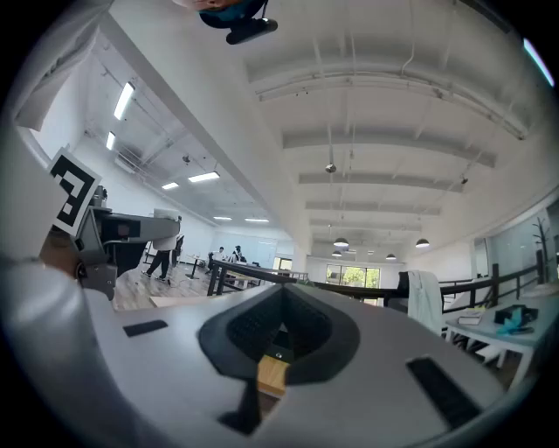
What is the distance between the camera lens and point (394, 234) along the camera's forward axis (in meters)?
5.180

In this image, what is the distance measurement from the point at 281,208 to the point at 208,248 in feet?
18.095

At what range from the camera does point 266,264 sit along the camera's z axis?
576.8 cm

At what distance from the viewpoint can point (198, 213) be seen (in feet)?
19.650

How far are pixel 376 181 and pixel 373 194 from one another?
761mm

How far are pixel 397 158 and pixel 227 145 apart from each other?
135.86 inches

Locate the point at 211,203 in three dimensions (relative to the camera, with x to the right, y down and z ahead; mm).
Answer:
(-3723, -1014, 6555)

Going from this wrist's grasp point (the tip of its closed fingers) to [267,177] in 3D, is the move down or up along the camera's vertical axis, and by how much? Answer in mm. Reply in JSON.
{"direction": "up", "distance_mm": 825}

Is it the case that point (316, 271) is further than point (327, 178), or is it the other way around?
point (316, 271)

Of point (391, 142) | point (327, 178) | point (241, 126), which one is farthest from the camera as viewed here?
point (327, 178)

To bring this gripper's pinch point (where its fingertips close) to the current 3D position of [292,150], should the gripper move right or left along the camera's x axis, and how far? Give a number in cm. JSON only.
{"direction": "right", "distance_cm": 23.8}

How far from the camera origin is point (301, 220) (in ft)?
15.975

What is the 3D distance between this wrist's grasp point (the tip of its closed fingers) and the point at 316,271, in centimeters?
687.9

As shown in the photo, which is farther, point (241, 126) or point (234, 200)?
point (234, 200)

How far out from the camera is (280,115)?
80.95 inches

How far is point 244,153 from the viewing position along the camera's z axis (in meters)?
1.551

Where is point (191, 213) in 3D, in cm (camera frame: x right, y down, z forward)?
(-439.4, -45.8, 574.7)

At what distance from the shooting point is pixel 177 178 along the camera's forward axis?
15.411 ft

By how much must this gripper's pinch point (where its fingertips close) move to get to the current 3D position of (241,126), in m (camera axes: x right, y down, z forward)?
(-0.506, -1.282, 1.334)

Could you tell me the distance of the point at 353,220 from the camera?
5352 mm

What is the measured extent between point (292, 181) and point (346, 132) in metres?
1.811

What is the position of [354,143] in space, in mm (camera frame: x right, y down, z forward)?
(1391, -1504, 2135)

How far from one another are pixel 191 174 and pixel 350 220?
6806 millimetres

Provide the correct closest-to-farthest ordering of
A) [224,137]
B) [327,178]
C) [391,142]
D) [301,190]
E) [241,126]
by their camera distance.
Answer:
[224,137] < [241,126] < [391,142] < [327,178] < [301,190]

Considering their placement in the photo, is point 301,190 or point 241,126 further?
point 301,190

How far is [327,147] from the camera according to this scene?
2409 millimetres

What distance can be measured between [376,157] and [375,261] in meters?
5.434
